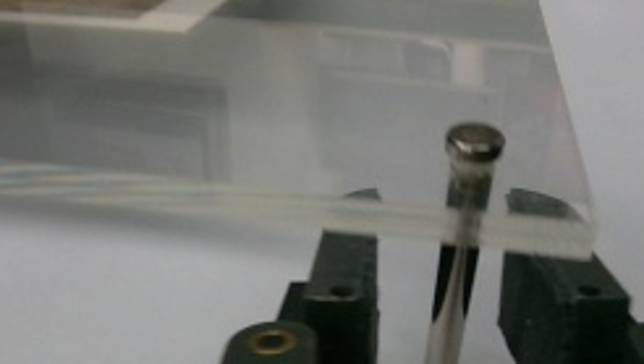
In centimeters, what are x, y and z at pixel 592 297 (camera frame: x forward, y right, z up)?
(6.7, 3.4, -1.4)

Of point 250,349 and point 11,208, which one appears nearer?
point 250,349

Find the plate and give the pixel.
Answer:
(234, 69)

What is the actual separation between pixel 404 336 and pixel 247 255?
46mm

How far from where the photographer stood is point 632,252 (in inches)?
5.55

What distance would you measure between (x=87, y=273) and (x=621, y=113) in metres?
0.17

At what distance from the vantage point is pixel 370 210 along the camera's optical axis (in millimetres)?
62

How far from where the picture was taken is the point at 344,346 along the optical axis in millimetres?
71

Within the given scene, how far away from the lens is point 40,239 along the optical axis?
0.527 feet

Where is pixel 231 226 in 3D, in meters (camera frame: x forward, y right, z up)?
(0.158, -0.024, -0.012)

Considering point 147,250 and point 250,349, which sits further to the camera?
point 147,250

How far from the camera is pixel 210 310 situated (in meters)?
0.14

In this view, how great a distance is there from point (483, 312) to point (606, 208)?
0.05 m

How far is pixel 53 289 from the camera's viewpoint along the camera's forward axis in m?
0.15

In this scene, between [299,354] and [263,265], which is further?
[263,265]

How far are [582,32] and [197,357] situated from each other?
0.588 feet

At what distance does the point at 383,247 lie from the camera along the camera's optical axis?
150 millimetres

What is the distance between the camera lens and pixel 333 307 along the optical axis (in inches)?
2.76
